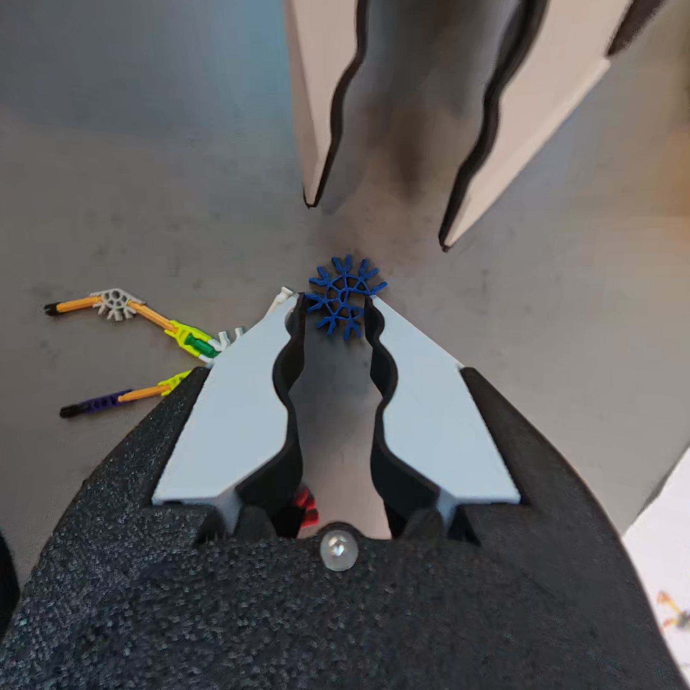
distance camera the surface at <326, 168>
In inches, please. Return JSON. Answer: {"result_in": 4.6}
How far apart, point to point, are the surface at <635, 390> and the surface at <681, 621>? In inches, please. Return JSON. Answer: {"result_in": 4.9}
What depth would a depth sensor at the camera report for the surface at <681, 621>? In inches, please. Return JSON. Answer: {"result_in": 7.1}
